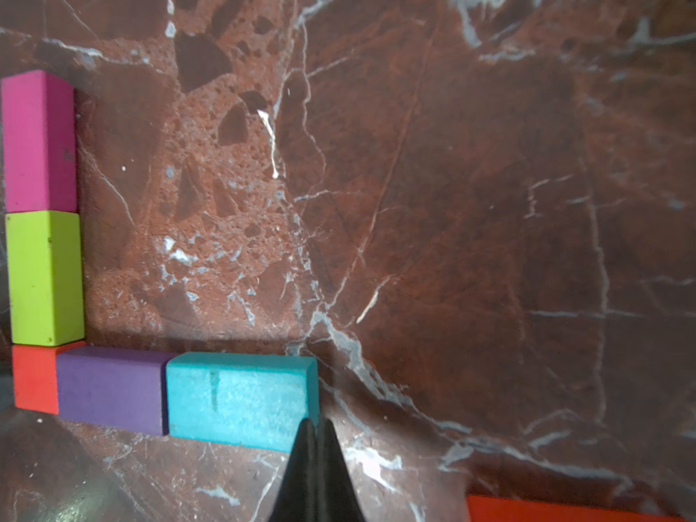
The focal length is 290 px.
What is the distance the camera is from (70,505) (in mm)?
141

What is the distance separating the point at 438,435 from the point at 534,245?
0.069 m

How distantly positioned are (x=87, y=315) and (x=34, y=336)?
0.022 metres

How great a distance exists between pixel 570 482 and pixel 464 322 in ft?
0.185

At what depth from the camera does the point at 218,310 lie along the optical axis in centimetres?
12.3

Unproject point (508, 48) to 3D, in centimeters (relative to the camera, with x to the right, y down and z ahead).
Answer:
(5.1, -6.4, 10.3)

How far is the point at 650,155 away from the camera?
0.098 metres

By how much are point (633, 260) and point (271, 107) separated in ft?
0.430

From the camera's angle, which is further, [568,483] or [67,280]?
[67,280]

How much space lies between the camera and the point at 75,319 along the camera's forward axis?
130 millimetres

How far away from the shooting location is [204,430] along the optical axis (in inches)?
4.26

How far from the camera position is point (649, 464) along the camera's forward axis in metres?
0.100

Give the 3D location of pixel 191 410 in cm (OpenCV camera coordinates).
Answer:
(-6.2, 5.5, 10.9)

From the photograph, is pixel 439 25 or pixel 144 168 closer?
pixel 439 25

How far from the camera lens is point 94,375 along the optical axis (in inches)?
4.61

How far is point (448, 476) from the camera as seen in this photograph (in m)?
0.109

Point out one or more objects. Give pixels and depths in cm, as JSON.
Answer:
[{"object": "teal block", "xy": [239, 397], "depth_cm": 10.5}]
